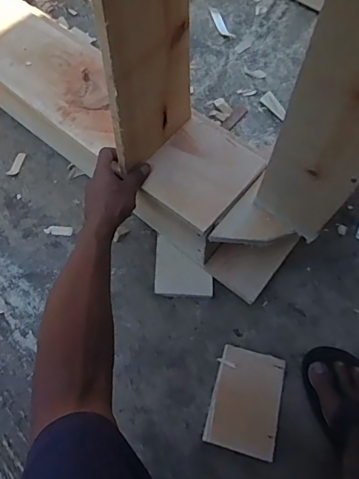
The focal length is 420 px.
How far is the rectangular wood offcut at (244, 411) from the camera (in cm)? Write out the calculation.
Edges: (257, 352), (237, 452)
True size ≈ 16.1 cm
Size in the image = √((257 - 237)² + (452 - 352)²) = 102 px
Distance from the camera = focal length · true size / size in the image = 420 · 16.1 / 102 = 66.3 cm
